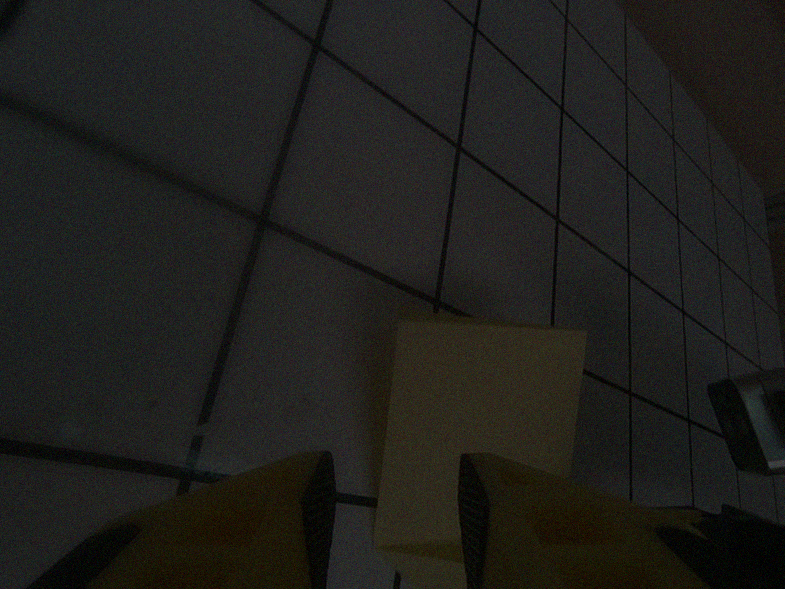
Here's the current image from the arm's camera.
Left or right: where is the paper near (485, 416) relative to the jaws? Right.
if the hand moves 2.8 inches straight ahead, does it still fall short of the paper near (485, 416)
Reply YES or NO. YES.
